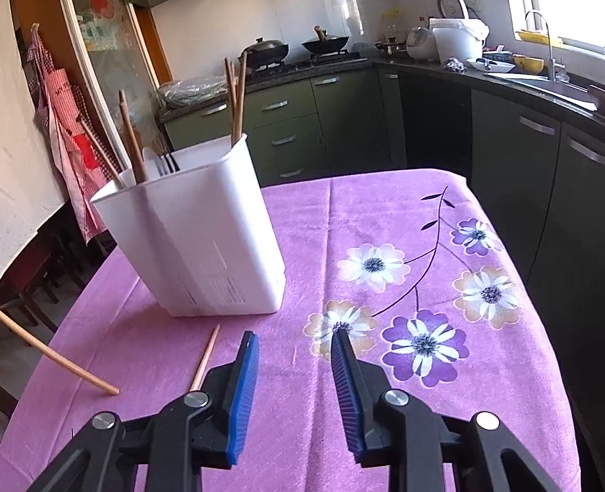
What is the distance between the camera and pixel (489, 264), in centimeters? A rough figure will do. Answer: 27 cm.
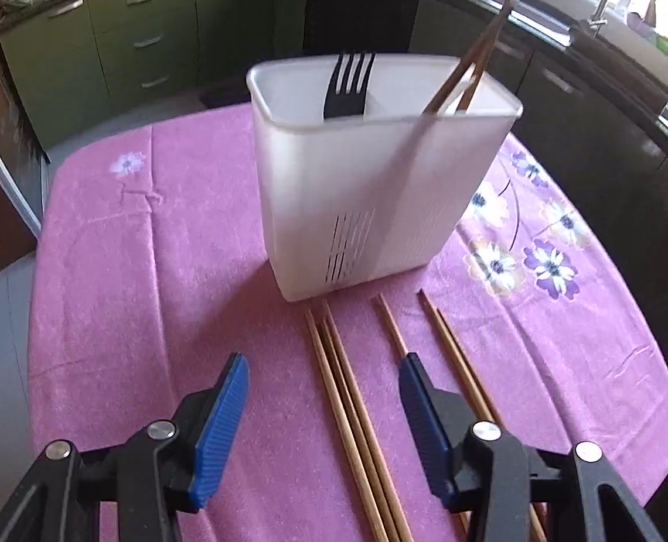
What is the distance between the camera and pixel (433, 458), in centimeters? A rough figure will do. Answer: 8 cm.
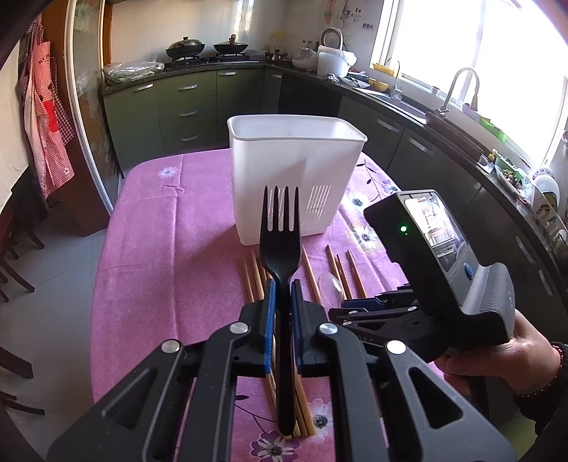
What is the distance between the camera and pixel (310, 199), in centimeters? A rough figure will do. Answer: 26 cm.
